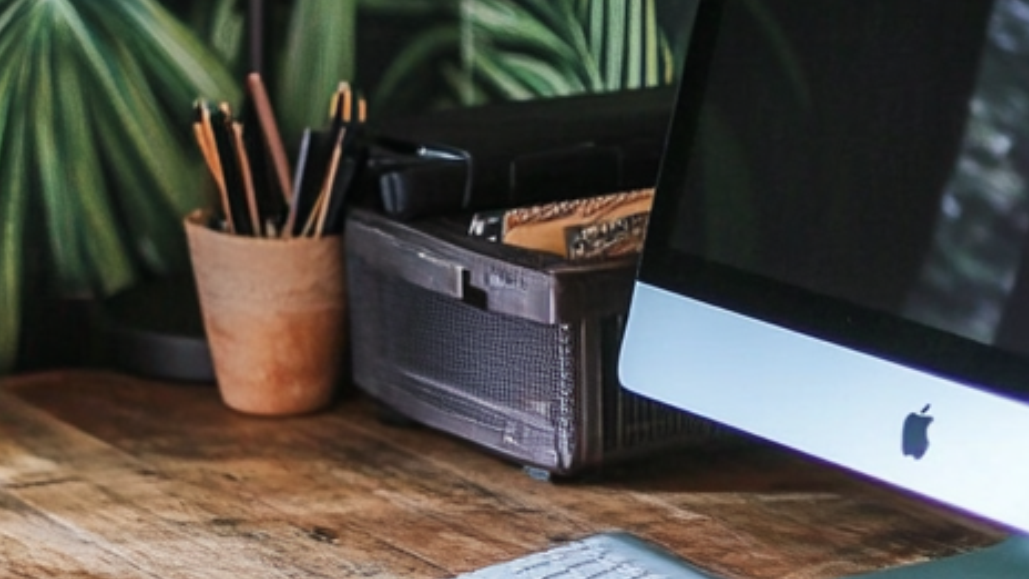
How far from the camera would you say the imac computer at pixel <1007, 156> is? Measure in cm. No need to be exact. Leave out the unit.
179

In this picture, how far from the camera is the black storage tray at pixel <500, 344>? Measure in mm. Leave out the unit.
2029

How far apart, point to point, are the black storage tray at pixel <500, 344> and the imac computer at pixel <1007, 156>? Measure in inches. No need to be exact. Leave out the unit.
14

